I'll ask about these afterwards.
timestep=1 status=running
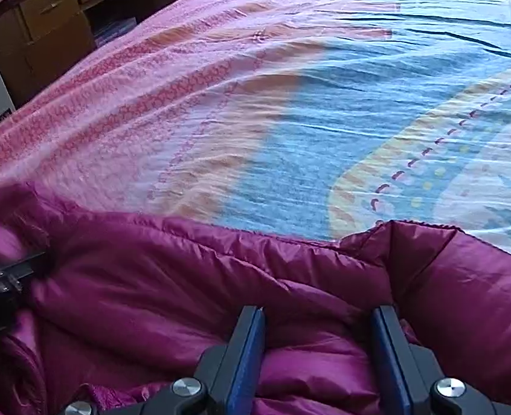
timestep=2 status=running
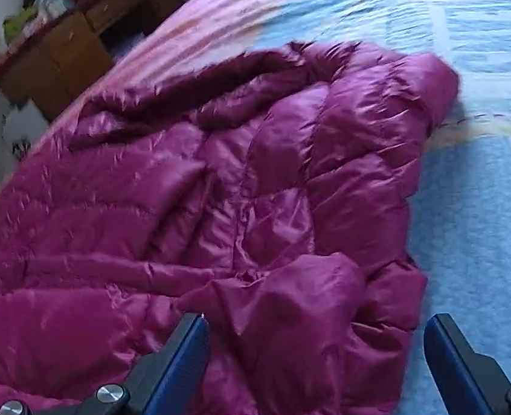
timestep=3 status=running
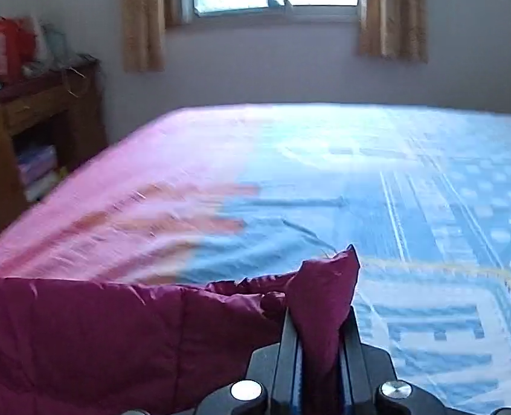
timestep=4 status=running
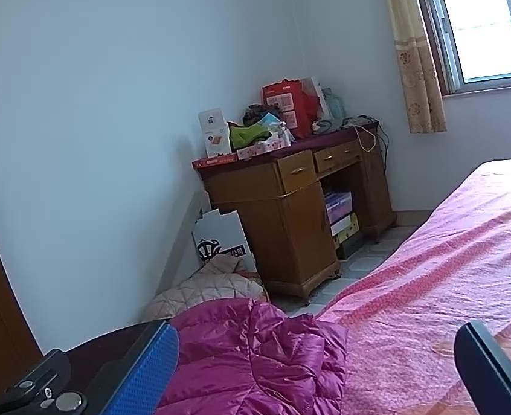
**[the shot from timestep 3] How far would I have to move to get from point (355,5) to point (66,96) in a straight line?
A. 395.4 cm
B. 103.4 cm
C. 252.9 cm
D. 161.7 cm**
D

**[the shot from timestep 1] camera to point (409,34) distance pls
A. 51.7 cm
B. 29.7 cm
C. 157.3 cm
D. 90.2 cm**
B

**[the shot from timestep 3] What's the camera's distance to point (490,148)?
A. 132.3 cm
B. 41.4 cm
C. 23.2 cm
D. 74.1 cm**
D

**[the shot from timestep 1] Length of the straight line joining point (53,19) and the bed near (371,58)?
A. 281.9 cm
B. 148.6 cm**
B

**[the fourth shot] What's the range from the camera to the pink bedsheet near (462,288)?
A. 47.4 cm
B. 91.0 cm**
A

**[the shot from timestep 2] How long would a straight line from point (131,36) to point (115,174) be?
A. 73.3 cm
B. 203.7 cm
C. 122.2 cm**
B

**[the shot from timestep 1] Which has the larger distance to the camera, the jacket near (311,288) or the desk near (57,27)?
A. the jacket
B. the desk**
B

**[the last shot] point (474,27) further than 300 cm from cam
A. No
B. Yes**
A

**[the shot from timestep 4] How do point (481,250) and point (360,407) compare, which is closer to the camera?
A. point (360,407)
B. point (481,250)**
A

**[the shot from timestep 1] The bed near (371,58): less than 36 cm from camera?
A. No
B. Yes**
B

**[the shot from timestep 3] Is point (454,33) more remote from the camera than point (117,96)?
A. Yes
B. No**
B

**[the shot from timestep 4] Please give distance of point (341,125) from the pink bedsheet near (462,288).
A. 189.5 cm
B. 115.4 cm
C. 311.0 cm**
A

